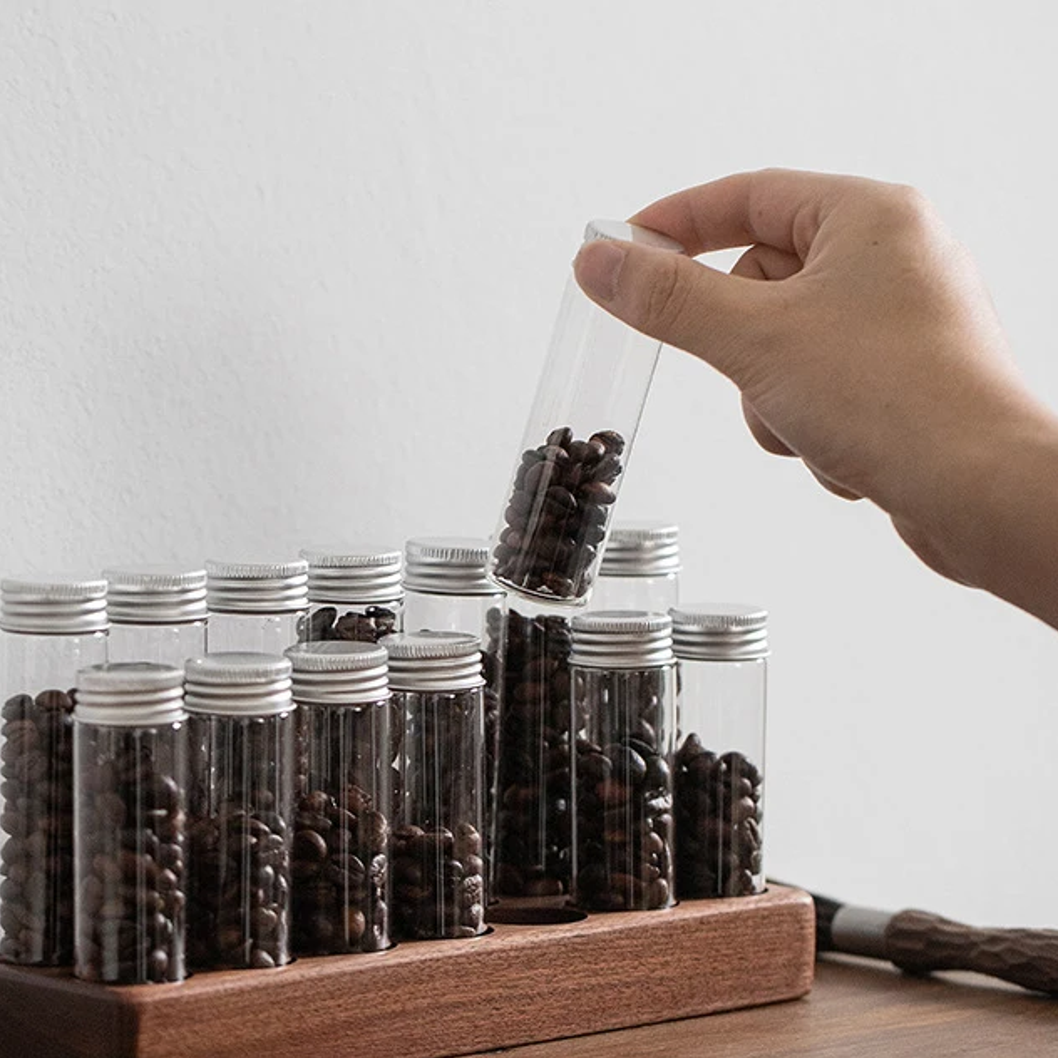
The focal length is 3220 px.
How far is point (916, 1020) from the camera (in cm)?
99.4
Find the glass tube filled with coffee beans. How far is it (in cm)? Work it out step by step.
Location: (42, 759)
Edges: (32, 963), (52, 578)
Size in the image = sqrt((52 - 32)^2 + (963 - 578)^2) = 386 px
Real size: about 11.2 cm
Distance from the camera = focal length * real size / size in the image = 3220 * 11.2 / 386 = 93.4 cm
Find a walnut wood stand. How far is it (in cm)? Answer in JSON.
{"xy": [367, 1003], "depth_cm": 92.9}
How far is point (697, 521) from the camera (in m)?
1.218
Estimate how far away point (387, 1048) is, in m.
0.934
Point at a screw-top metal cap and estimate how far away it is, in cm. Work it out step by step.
Location: (129, 693)
Edges: (77, 695), (183, 693)
Size in the image = sqrt((183 - 77)^2 + (695 - 693)^2) = 106 px
Real size: about 3.0 cm
Distance from the camera = focal length * real size / size in the image = 3220 * 3.0 / 106 = 91.1 cm
